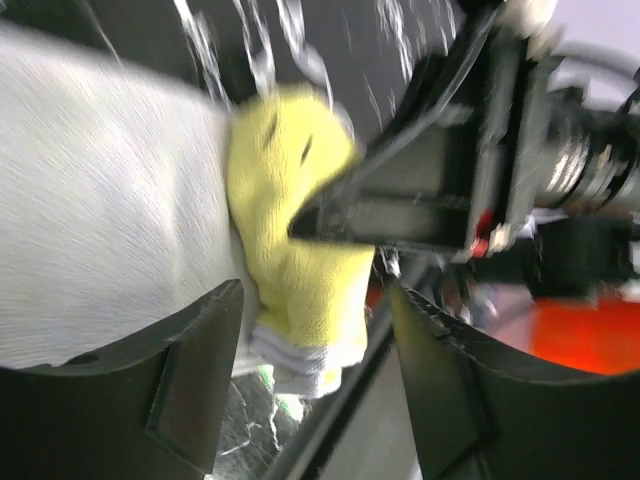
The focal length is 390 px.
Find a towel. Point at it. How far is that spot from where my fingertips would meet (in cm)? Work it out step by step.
Where the fingertips would meet: pixel (316, 294), depth ≈ 14.9 cm
Towel: pixel (290, 145), depth ≈ 16.0 cm
Forward = object depth − fingertip depth = 16.0 − 14.9 = 1.1 cm
Right of the fingertips ≈ -1.1 cm
Down from the fingertips ≈ -6.0 cm
Distance = √(forward² + right² + down²) = √(1.1² + (-1.1)² + (-6.0)²) = 6.2 cm
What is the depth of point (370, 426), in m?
0.290
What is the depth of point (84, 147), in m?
0.139
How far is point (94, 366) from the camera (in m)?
0.067
